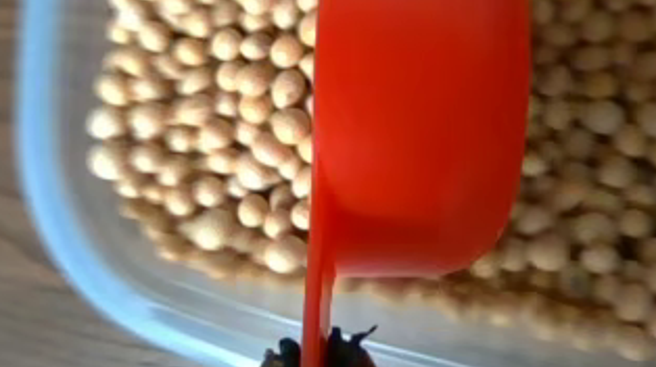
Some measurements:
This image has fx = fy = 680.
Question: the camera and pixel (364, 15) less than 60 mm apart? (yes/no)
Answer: no

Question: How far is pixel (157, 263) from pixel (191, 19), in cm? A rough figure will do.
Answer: 5 cm

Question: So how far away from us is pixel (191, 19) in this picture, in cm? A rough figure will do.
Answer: 13 cm

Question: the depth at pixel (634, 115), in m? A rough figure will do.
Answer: 0.12 m

